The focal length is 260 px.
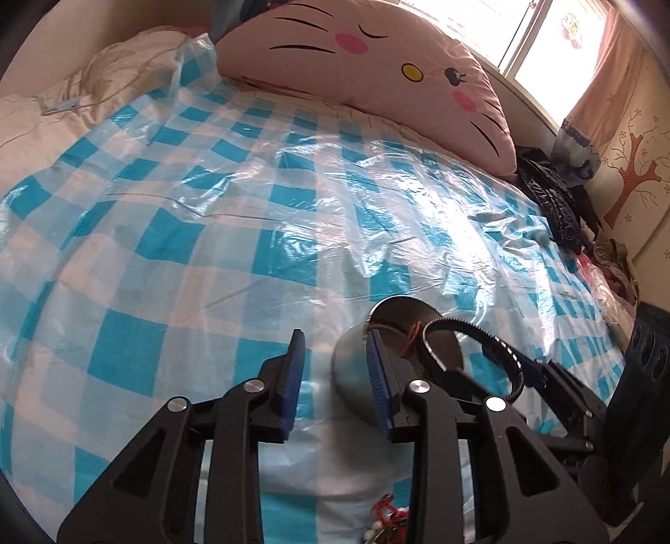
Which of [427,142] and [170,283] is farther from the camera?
[427,142]

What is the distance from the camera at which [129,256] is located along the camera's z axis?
0.555 feet

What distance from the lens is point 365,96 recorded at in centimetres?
62.4

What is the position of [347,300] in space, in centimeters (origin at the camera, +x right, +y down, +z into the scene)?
(1.3, 2.5, 23.1)

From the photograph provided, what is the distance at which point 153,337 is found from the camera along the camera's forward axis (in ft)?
0.483

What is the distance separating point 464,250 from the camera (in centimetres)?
35.7

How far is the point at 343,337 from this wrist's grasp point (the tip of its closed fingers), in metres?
0.071

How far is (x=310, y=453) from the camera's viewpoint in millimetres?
136

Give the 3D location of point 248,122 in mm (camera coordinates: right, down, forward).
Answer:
(-173, -307, 445)

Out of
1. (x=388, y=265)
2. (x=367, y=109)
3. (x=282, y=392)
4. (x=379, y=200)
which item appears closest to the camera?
(x=282, y=392)

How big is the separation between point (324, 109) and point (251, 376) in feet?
2.280

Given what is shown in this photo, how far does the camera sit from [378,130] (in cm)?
61.9

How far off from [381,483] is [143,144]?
0.478 meters

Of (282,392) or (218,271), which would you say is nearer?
(282,392)

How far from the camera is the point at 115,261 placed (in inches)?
6.24

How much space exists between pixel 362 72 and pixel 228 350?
75.7 centimetres

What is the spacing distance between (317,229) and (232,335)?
0.480 ft

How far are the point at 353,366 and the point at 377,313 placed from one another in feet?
0.158

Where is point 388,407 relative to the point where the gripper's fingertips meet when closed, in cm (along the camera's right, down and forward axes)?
(1.9, 1.0, -5.6)

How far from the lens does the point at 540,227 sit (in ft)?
1.906

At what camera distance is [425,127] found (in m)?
0.667

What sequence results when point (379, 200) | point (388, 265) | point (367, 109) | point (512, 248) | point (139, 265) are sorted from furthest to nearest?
1. point (367, 109)
2. point (512, 248)
3. point (379, 200)
4. point (388, 265)
5. point (139, 265)

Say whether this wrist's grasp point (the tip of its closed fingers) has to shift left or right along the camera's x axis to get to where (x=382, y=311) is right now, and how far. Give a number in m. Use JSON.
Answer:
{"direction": "right", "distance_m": 0.039}

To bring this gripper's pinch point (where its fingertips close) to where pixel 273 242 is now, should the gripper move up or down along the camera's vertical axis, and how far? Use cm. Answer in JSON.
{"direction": "up", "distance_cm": 6.3}

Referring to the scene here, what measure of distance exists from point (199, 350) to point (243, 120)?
477mm

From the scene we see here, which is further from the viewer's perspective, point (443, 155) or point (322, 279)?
point (443, 155)

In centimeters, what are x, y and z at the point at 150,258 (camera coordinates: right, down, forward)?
(-15.5, -1.2, 17.9)
